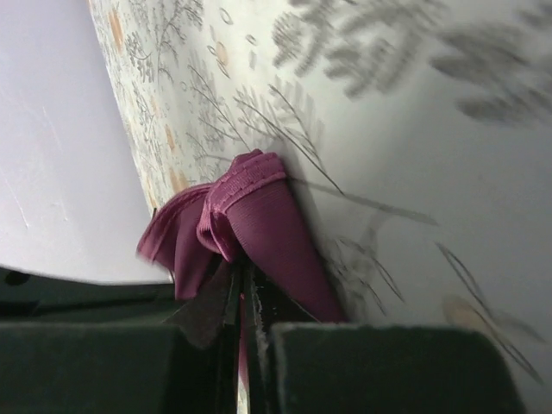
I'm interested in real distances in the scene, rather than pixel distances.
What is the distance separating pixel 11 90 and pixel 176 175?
18.44 inches

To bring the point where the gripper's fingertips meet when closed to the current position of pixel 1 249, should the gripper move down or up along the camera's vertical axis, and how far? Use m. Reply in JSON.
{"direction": "down", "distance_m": 0.057}

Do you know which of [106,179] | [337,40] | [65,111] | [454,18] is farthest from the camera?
[106,179]

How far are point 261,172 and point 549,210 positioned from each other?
0.241ft

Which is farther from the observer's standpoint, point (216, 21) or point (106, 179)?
point (106, 179)

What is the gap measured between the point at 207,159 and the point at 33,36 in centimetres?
55.9

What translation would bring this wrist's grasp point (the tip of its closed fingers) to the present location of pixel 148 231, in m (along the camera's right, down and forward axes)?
(-0.038, -0.010, -0.004)

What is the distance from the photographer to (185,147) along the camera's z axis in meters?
0.225

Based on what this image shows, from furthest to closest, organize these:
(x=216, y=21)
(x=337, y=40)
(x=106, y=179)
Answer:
(x=106, y=179), (x=216, y=21), (x=337, y=40)

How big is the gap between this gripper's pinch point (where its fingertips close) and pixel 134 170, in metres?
0.607

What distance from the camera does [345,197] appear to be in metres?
0.088

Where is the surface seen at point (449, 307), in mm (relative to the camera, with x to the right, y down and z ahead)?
(31, 18, 69)

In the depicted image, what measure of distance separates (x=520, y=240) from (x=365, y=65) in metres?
0.038

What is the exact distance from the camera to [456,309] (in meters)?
0.067

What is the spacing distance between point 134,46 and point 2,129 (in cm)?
45.2

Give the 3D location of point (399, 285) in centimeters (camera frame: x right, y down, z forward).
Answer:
(2.5, 1.6, 7.9)

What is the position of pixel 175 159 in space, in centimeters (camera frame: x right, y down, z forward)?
(-7.3, -3.4, 26.4)

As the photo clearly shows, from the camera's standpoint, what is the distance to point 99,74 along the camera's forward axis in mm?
612

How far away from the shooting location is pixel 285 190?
110 millimetres

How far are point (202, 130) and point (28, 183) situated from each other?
1.934 feet

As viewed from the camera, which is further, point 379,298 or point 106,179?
point 106,179

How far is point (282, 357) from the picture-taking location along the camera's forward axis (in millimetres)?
32

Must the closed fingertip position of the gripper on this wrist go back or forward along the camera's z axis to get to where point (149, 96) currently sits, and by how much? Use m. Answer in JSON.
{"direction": "forward", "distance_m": 0.136}

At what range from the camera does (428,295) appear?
0.073 metres

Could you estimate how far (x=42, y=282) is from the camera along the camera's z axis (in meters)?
0.143

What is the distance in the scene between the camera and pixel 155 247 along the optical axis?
0.469 ft

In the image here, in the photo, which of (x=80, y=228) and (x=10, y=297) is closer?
(x=10, y=297)
